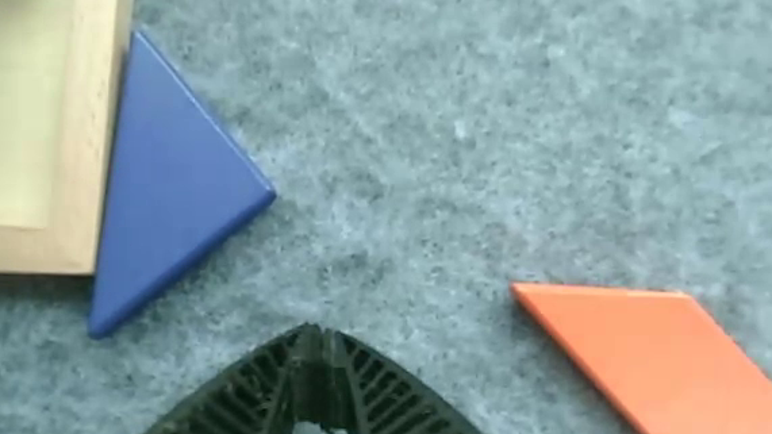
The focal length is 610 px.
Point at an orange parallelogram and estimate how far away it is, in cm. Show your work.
Location: (664, 369)
Edge pixels: (616, 408), (711, 317)
Span in pixels = √((711 − 616)² + (408 − 317)²) = 132 px
True span ≈ 2.7 cm
Distance = focal length × true span ÷ span in pixels = 610 × 2.7 ÷ 132 = 12.5 cm
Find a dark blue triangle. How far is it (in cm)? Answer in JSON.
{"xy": [164, 192], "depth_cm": 12.6}
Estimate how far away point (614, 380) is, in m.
0.12
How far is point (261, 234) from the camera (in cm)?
13.4
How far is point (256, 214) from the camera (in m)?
0.13
